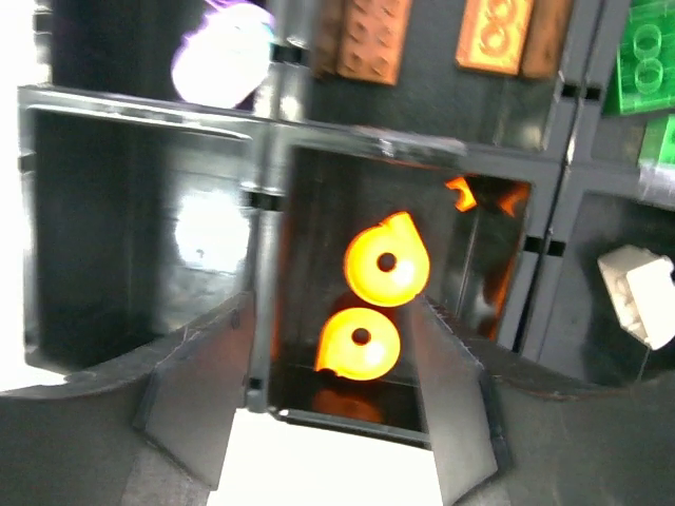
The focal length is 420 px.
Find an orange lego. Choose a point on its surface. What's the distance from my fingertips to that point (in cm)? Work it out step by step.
Where the fingertips would meet: pixel (330, 302), depth ≈ 14.9 cm
Orange lego: pixel (493, 34), depth ≈ 22.5 cm
Ahead = object depth - fingertip depth = 22.5 - 14.9 = 7.6 cm
Right of the fingertips ≈ 8.6 cm
Down from the fingertips ≈ -13.7 cm
Total distance = √(ahead² + right² + down²) = √(7.6² + 8.6² + (-13.7)²) = 17.9 cm
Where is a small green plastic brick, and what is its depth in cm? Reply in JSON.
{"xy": [643, 83], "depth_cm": 21.0}
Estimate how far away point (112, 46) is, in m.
0.222
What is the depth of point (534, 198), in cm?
16.9
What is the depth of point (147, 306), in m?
0.284
